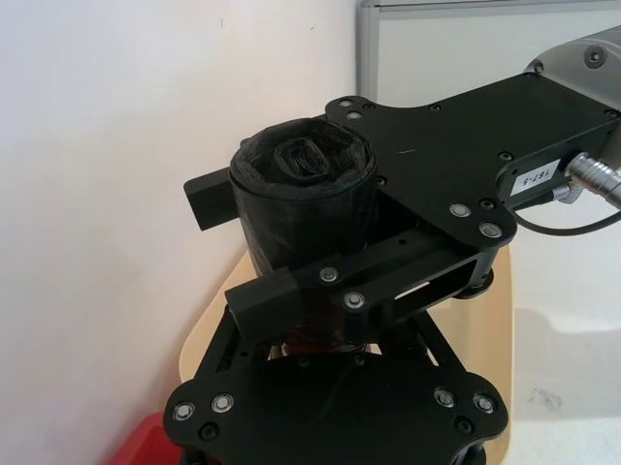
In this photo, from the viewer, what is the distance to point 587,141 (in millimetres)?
127

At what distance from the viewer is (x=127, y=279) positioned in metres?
0.257

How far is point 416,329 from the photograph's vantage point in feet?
0.429

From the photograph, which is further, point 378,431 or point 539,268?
point 539,268

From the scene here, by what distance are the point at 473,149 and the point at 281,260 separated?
6.7 centimetres

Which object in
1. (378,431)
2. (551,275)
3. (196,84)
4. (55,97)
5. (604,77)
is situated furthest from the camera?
(551,275)

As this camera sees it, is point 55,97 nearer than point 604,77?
No

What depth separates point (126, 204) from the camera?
0.242 m

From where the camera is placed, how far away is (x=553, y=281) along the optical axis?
45.1 centimetres

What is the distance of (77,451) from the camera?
0.773ft

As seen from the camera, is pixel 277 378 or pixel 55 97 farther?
pixel 55 97

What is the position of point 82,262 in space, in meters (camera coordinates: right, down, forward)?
(-0.131, 0.016, 0.219)

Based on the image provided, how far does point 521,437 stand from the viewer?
31.4 centimetres

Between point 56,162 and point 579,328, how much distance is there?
0.479 meters

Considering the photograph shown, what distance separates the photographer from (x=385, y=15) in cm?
71.0

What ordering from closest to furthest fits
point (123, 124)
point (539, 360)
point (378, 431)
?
point (378, 431), point (123, 124), point (539, 360)

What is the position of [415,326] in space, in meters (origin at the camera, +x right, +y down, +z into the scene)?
(0.037, 0.032, 0.131)

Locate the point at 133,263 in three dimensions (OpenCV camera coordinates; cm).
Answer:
(-12.0, 2.0, 25.9)

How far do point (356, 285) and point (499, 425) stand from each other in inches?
1.98

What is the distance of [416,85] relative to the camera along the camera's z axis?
2.520 ft

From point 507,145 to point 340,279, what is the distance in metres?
0.068

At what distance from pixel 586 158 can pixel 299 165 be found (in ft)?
0.319

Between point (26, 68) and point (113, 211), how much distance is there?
0.289 feet
